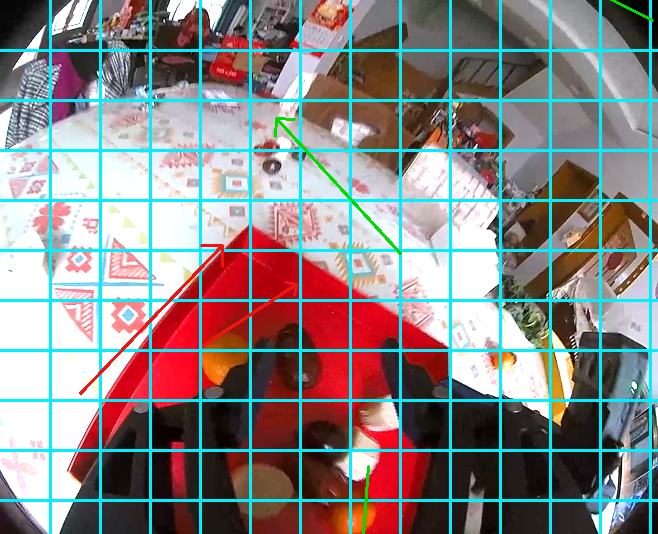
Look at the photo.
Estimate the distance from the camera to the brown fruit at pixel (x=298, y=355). about 16.7 cm
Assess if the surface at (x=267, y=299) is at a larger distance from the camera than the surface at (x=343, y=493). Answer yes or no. yes
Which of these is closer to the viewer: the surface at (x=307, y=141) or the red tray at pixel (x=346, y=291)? the red tray at pixel (x=346, y=291)
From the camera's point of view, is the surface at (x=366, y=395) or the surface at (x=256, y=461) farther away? the surface at (x=366, y=395)
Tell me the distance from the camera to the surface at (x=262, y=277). about 22.4 cm
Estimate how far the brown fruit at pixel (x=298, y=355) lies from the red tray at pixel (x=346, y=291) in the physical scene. about 8.0 cm
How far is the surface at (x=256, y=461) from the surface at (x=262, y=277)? about 15.5 cm
